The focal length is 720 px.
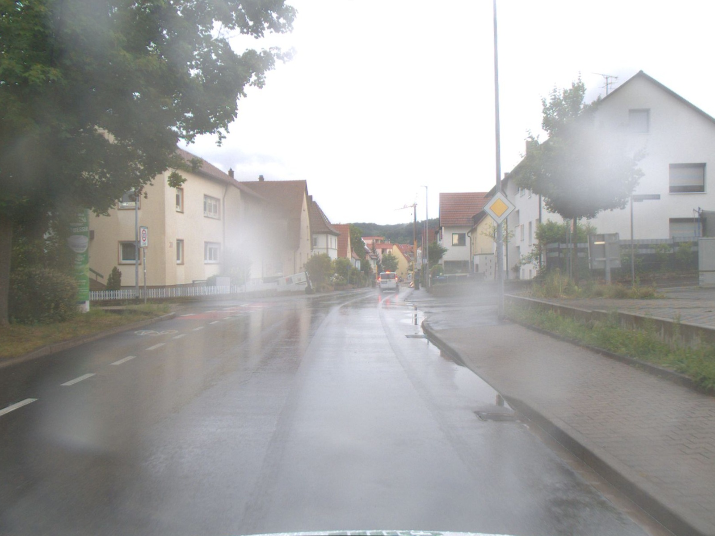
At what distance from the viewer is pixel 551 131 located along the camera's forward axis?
66.8 ft

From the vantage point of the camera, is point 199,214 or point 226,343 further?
point 226,343

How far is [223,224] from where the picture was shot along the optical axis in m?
49.1

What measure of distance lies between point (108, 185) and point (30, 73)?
4710mm

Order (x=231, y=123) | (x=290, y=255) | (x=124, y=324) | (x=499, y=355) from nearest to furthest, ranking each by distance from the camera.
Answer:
(x=499, y=355) → (x=231, y=123) → (x=124, y=324) → (x=290, y=255)

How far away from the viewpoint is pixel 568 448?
250 inches

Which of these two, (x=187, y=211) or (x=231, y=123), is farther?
(x=187, y=211)

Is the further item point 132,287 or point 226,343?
point 226,343

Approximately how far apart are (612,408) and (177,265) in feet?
114

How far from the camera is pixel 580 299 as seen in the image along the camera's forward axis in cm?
1734

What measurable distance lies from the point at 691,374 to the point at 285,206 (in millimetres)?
64982

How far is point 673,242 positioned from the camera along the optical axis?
107 ft

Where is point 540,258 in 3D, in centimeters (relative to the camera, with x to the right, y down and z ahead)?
(969, -48, 3826)

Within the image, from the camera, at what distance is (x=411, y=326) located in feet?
59.7

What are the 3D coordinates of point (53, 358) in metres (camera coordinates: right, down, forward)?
(-5.09, 1.44, 12.04)

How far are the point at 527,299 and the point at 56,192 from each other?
11.2 meters

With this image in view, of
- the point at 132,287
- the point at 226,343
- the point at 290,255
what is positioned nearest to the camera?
the point at 132,287

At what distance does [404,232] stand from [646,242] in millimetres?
18625

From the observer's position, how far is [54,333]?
13931mm

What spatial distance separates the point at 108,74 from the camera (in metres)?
11.8

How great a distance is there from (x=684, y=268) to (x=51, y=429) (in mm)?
26861

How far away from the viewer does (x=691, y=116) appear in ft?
122

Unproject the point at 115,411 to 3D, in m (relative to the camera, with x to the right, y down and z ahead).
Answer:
(-2.57, 1.45, 7.65)
